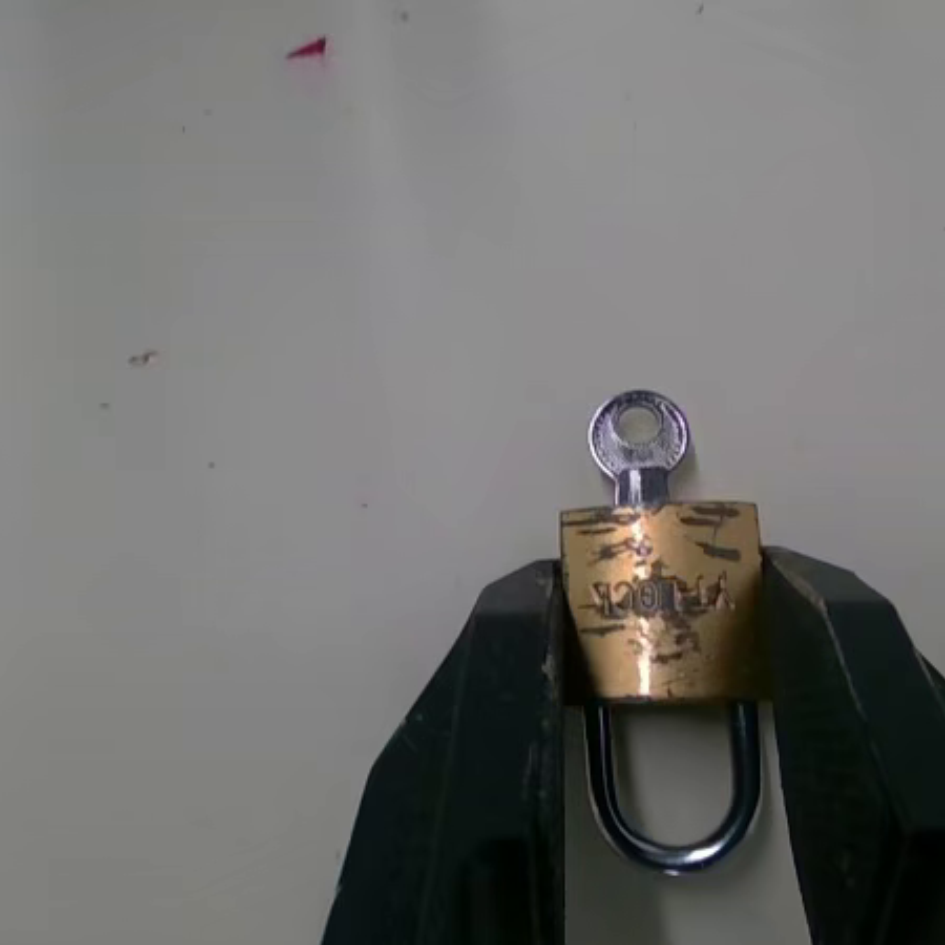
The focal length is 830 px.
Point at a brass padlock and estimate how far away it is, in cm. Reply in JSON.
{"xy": [662, 576], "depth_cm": 9.6}
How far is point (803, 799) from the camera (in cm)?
7.8
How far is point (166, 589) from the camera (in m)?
0.108
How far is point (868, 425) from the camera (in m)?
0.113
